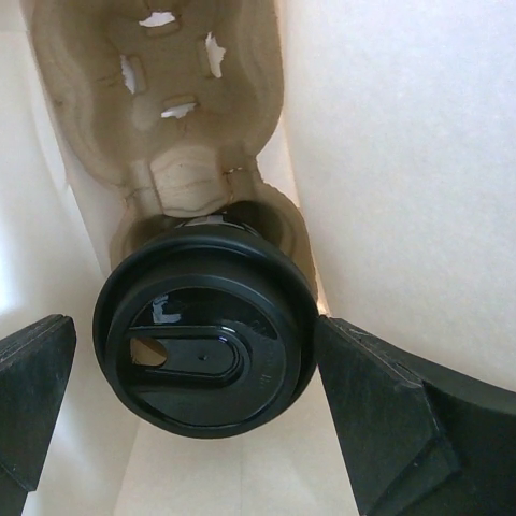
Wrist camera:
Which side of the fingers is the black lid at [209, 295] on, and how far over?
0.007 m right
